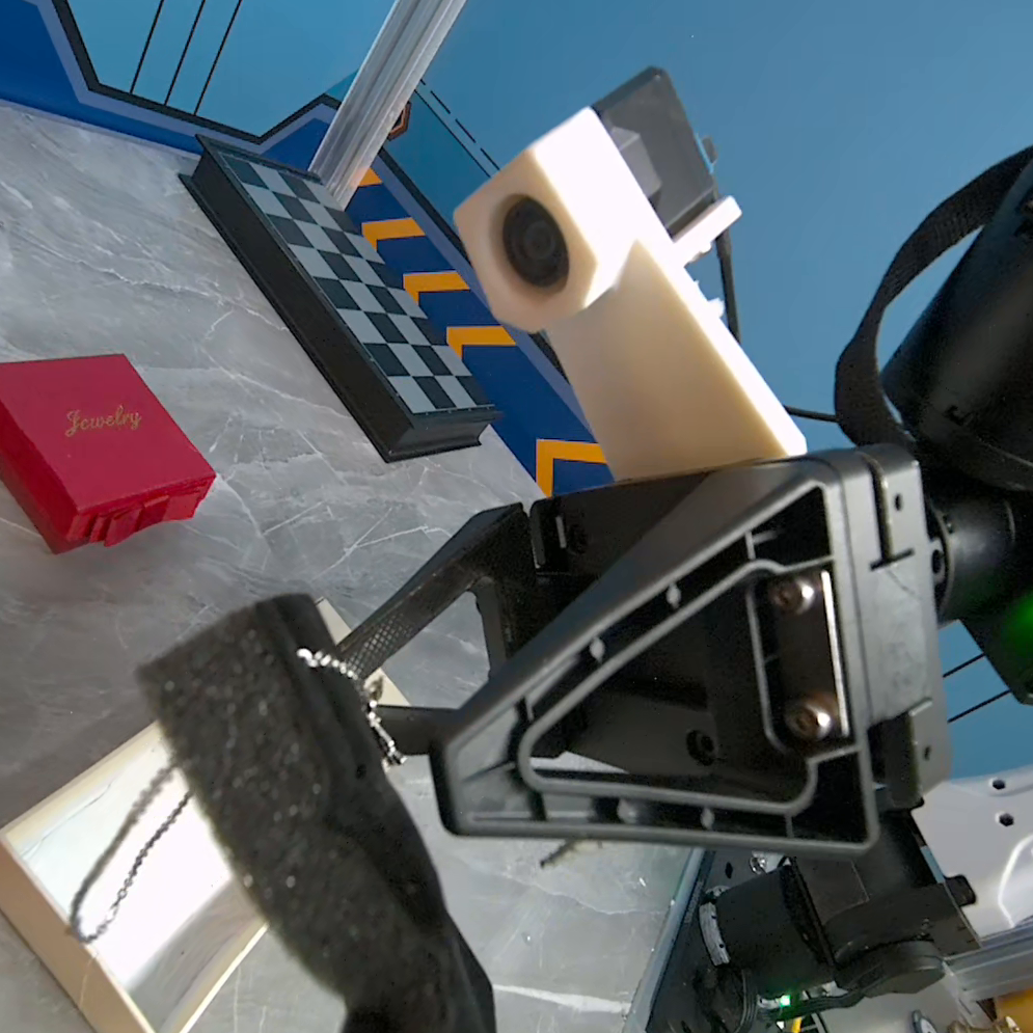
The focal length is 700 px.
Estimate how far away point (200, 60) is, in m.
0.642
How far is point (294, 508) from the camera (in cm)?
45.5
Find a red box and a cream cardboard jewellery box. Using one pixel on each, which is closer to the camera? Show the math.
Red box: pixel (73, 430), depth ≈ 33.0 cm
Cream cardboard jewellery box: pixel (169, 918), depth ≈ 26.9 cm
Compare the depths: 26.9 < 33.0
Closer to the camera: cream cardboard jewellery box
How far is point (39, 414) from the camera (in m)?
0.323
